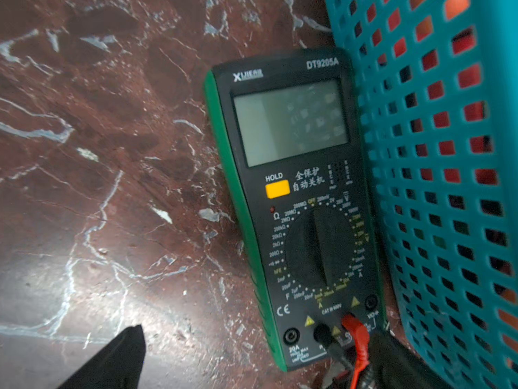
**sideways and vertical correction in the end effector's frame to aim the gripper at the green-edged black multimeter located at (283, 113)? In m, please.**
right by 0.015 metres, up by 0.072 metres

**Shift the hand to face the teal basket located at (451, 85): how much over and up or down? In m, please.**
right by 0.069 metres, up by 0.086 metres

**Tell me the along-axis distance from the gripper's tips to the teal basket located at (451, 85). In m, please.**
about 0.028 metres

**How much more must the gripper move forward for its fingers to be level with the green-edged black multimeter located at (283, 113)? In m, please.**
about 0.073 metres

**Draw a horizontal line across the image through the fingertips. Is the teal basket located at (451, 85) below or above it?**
above

